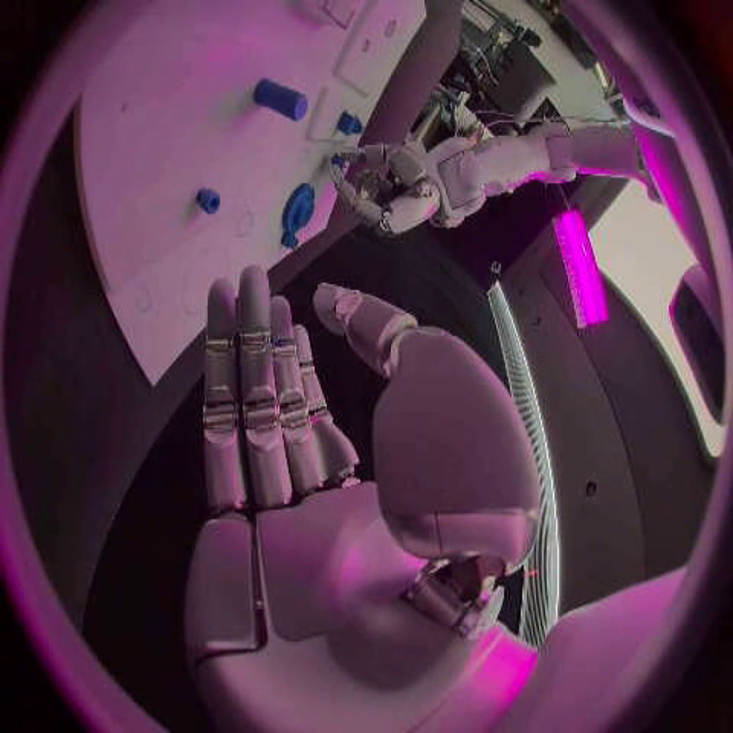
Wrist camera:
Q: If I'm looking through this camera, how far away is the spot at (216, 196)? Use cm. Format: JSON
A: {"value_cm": 10.3}
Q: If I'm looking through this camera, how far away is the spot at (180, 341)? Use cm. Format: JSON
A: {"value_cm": 17.1}
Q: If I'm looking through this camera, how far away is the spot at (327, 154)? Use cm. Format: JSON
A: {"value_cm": 23.6}
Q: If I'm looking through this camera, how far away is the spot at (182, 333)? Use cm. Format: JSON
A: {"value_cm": 16.8}
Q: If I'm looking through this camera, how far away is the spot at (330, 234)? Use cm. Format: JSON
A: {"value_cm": 51.8}
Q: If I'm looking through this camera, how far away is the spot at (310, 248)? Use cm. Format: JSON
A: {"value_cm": 43.3}
